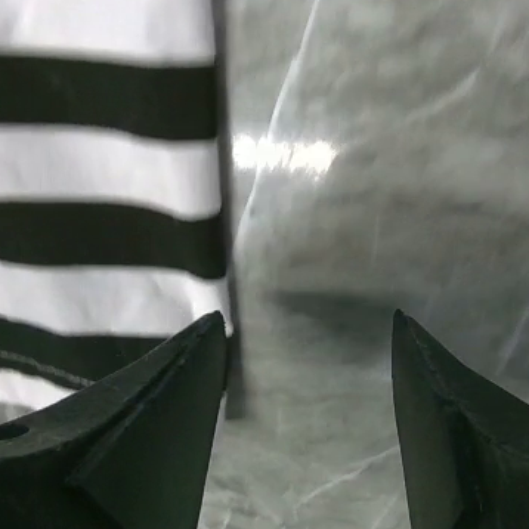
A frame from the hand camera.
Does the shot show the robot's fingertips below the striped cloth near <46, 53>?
Yes
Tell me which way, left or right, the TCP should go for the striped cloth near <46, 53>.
Left
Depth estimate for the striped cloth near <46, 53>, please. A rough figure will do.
About 15 centimeters
